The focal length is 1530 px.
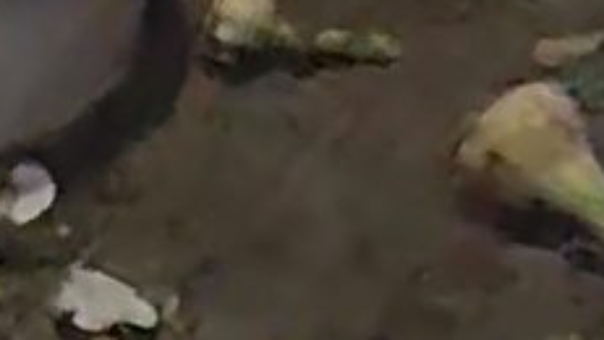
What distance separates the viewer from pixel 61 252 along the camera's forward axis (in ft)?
2.46

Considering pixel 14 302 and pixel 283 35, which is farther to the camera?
pixel 283 35

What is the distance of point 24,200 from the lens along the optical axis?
29.97 inches

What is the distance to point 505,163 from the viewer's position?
711 mm

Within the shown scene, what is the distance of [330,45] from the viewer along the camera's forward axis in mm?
857

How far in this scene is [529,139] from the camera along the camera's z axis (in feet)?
2.30

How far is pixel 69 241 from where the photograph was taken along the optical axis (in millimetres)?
750

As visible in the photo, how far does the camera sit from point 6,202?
76.0 centimetres

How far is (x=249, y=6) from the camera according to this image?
835 mm

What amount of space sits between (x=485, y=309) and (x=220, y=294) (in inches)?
4.79

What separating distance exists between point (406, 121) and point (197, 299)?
163mm

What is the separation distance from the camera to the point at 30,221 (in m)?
0.76

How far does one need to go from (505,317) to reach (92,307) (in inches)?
7.31

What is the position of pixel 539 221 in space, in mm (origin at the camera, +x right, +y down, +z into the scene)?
(113, 24, 720)

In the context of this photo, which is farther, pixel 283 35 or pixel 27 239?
pixel 283 35

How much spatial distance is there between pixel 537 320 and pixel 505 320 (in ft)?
0.05

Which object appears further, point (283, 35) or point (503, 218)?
point (283, 35)

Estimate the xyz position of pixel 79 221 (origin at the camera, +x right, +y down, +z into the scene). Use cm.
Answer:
(-10.9, 2.5, 75.5)

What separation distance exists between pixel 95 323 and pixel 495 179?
0.20m

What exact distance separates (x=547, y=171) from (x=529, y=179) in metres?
0.01

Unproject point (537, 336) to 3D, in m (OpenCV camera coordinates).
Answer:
(0.105, 0.074, 0.684)
